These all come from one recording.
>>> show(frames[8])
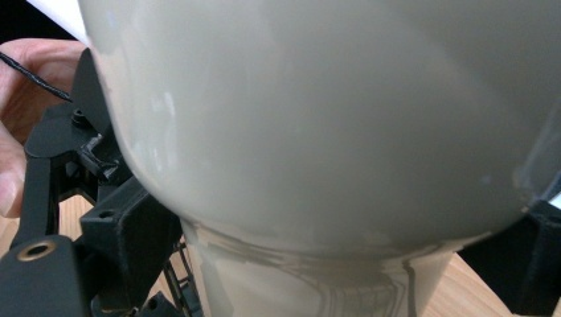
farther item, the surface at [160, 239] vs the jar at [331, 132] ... the surface at [160, 239]
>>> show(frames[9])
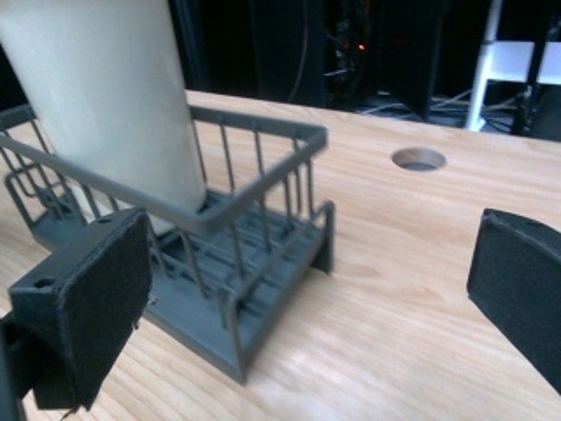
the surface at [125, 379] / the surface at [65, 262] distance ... 165 mm
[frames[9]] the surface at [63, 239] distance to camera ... 273 mm
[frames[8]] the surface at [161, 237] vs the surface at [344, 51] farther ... the surface at [161, 237]
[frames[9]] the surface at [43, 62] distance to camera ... 172 mm
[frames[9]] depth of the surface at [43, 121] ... 198 mm
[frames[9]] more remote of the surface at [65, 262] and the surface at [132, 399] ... the surface at [132, 399]
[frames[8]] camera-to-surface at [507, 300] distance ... 66 mm
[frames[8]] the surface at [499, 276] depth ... 68 mm
